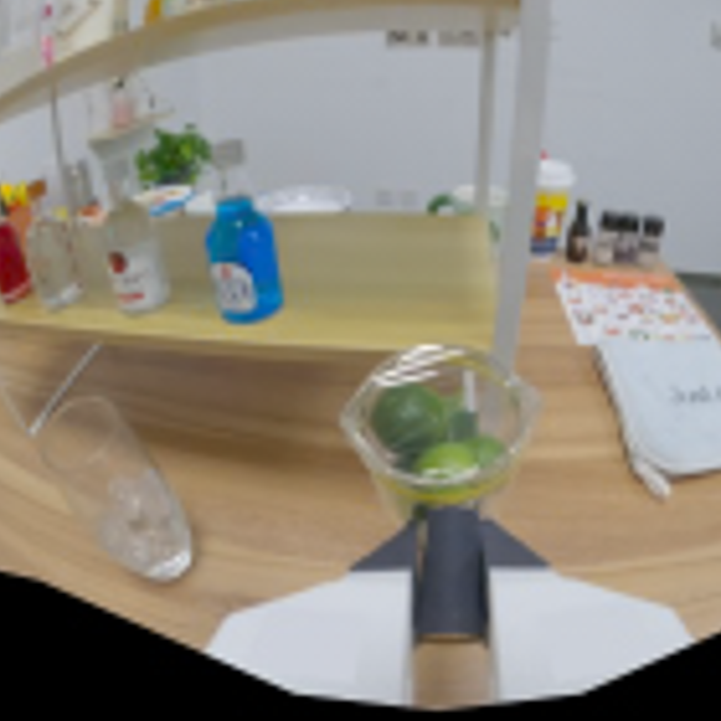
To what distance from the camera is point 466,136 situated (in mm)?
1757

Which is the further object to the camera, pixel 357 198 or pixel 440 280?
pixel 357 198

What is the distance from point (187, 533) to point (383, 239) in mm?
261

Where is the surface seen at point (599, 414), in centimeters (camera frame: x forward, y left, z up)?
(38.0, -22.2, -5.7)

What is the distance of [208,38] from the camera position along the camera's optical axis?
189 mm

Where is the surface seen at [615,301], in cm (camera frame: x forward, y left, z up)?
(53.1, -33.9, 7.4)

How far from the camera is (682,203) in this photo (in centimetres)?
170.0

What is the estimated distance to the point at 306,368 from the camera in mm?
471

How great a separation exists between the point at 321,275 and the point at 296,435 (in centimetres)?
16.6

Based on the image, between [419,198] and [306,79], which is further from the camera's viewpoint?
[419,198]

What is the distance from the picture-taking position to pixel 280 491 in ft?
1.150

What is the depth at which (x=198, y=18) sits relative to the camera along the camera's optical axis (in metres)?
0.137

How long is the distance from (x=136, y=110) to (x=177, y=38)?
152.3cm

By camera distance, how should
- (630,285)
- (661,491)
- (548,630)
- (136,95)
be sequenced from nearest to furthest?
(548,630)
(661,491)
(630,285)
(136,95)

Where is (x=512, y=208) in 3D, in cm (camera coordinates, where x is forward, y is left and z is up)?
(16.5, -6.0, 6.1)

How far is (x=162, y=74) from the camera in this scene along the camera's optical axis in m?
1.502

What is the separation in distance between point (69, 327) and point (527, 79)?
1.013ft

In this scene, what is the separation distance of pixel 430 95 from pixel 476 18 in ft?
5.931

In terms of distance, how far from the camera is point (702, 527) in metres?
0.262

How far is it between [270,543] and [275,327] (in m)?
0.169

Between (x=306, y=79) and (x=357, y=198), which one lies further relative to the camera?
(x=357, y=198)

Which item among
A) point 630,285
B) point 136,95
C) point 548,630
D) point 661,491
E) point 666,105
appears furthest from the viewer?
point 666,105

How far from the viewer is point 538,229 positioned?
1.941 feet
